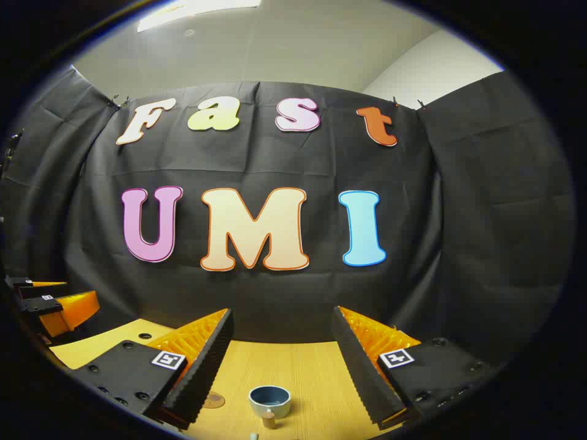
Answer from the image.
Check the photo: how much farther is the spot at pixel 223,81 than the spot at pixel 243,162?
13.7 cm

What depth would a depth sensor at the camera report for the desktop at 308,373?
38.7 cm

What's the distance to the spot at pixel 416,137 from the camera position?
88.4 cm

Who's farther from the camera here, the spot at pixel 408,162 or the spot at pixel 129,219?
the spot at pixel 408,162

Depth to the spot at pixel 194,93, please.
70.0 cm

